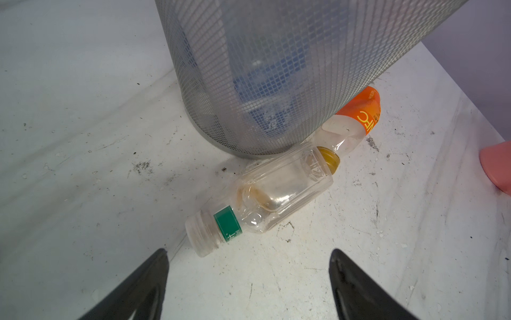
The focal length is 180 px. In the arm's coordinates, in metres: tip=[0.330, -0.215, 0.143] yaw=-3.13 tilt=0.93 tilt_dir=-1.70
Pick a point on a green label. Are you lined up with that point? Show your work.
Green label: pixel (226, 219)
Going straight down, the gripper lands at: (228, 255)
Offset right in the image ≈ -0.008 m
Offset up in the image ≈ 0.030 m
Image right, in the arm's axes = (cos(yaw), sin(yaw)) = (cos(-3.13), sin(-3.13)) = (-1.000, -0.012)
Image up, in the arm's axes = (-sin(yaw), cos(yaw)) = (0.012, -1.000)
Move = offset right · image right + offset up · image up = -0.008 · (-1.000, -0.012) + 0.030 · (0.012, -1.000) = (0.008, -0.030) m
Goal = tip + move = (0.330, -0.215) + (0.008, -0.030) = (0.338, -0.245) m
Distance to move = √(0.008² + (-0.030)²) = 0.031 m
Lined up (within 0.02 m)? 0.031 ≥ 0.02, so no
